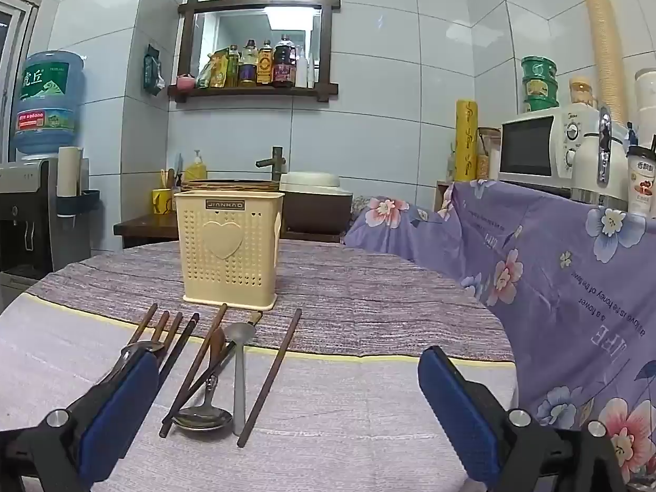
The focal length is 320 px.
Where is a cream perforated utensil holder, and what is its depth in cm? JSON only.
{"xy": [229, 233], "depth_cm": 41.6}
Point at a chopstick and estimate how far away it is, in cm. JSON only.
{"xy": [293, 325], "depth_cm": 39.9}
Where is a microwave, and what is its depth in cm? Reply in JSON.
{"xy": [539, 147], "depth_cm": 72.9}
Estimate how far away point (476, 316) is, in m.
0.42
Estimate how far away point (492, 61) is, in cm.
103.8
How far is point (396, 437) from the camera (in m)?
0.21
